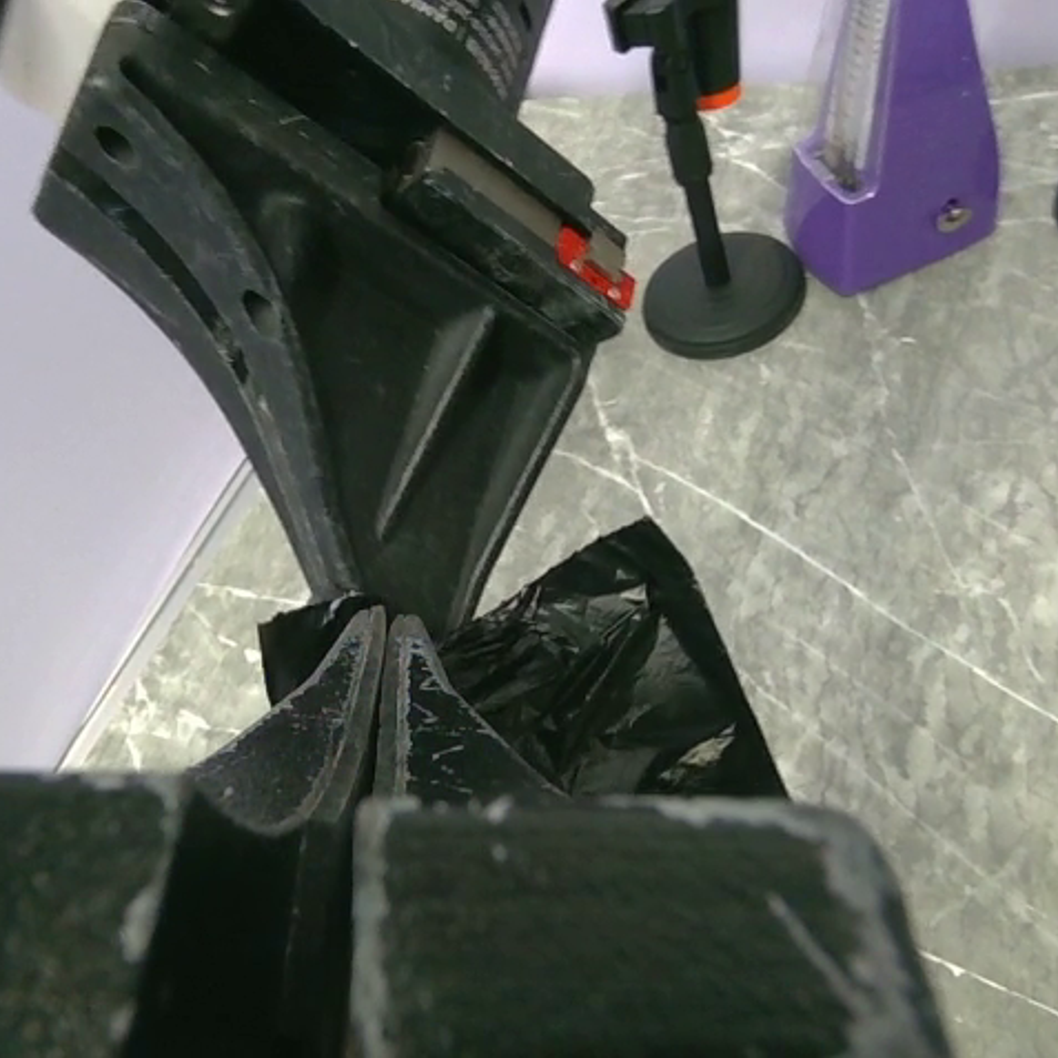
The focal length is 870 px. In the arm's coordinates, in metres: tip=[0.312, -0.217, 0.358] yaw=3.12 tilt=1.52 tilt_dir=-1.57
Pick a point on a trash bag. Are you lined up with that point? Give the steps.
Trash bag: at (599, 670)
Where the gripper would land, going straight down: (728, 971)
Error right in the image: about 0.027 m, after correcting for the viewing angle (in raw pixels, the point is left of the landing spot)
Error up in the image: about 0.005 m
Image right, in the arm's axes = (cos(yaw), sin(yaw)) = (cos(3.12), sin(3.12)) = (-1.000, 0.022)
Image up, in the arm's axes = (-sin(yaw), cos(yaw)) = (-0.022, -1.000)
Move = error right * image right + error up * image up = 0.027 * (-1.000, 0.022) + 0.005 * (-0.022, -1.000) = (-0.027, -0.004) m
New position = tip + move = (0.312, -0.217) + (-0.027, -0.004) = (0.285, -0.221) m
Distance to move = sqrt((-0.027)^2 + (-0.004)^2) = 0.027 m
Lined up (within 0.02 m)? 0.027 >= 0.02, so no
